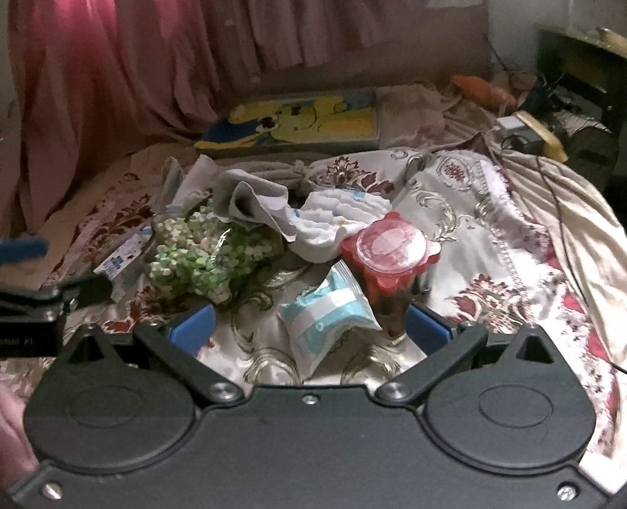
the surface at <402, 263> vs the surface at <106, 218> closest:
the surface at <402, 263>
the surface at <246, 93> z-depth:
25 in
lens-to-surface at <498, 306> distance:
12 in
